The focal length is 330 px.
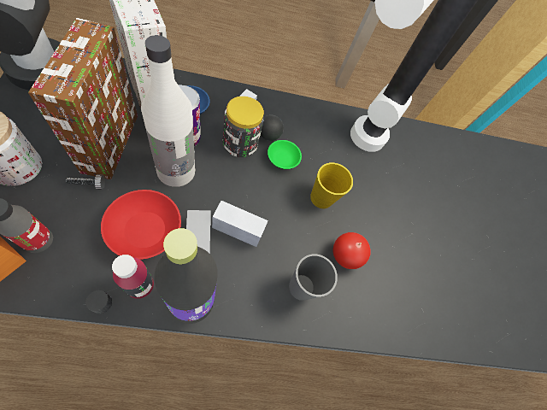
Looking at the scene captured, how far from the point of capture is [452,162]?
0.829m

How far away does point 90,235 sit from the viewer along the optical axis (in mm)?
585

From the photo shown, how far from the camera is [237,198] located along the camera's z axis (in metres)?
0.671

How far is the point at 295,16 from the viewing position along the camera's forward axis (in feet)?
7.261

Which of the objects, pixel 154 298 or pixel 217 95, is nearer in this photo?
pixel 154 298

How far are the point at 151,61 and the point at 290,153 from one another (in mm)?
382

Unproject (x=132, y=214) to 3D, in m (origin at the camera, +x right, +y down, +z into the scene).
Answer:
(-0.262, 0.018, 0.610)

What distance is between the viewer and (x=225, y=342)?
4.115 ft

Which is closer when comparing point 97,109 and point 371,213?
point 97,109

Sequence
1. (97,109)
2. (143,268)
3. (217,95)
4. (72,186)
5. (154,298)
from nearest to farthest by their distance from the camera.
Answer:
(143,268), (97,109), (154,298), (72,186), (217,95)

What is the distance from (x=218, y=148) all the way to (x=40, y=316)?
0.438m

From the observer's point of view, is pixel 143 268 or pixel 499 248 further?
pixel 499 248

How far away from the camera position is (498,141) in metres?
0.896

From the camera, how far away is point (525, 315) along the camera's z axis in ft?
2.222

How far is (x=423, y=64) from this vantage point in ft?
1.924

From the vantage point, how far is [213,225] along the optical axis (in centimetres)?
62.3

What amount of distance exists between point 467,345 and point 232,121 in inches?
24.37

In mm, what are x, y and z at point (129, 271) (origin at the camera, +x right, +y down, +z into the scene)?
(-199, 91, 451)

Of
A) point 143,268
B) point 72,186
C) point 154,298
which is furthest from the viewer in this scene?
point 72,186

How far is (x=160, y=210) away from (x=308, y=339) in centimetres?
36.0

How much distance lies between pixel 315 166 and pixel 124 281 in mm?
460

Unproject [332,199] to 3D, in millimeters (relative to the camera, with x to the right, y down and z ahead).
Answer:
(117, -11, 643)

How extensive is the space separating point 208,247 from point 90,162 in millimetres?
265
